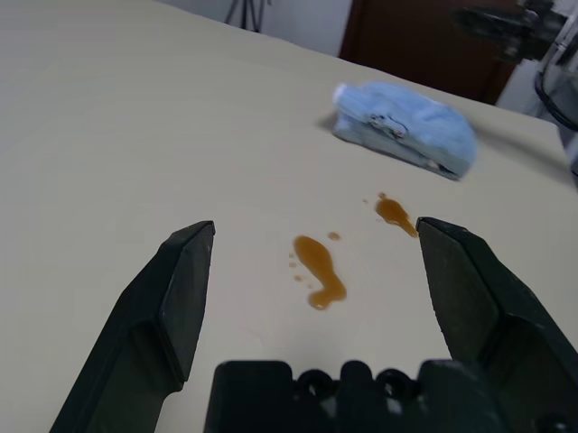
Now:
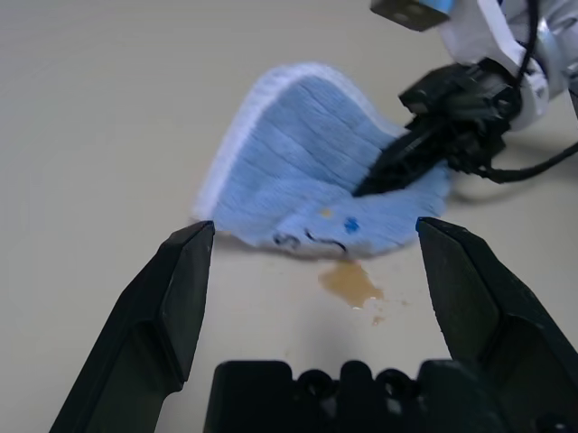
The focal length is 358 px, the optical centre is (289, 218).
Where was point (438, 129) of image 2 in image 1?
moved
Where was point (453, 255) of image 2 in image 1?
on the gripper
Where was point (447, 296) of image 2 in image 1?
on the gripper
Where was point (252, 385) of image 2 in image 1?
on the gripper
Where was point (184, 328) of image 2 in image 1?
on the gripper
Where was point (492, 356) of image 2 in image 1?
on the gripper
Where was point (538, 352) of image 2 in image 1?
on the gripper
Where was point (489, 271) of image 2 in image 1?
on the gripper
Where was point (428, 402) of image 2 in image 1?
on the gripper
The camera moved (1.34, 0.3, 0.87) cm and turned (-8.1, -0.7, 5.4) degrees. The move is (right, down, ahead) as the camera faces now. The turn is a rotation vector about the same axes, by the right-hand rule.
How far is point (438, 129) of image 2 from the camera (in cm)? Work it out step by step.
Same point in image 1: it moved, so can't triangulate
Depth by eye ≈ 23.9 cm
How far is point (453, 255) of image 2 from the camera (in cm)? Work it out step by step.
Same point in image 1: it moves with the camera, so can't triangulate
Depth by eye ≈ 9.8 cm
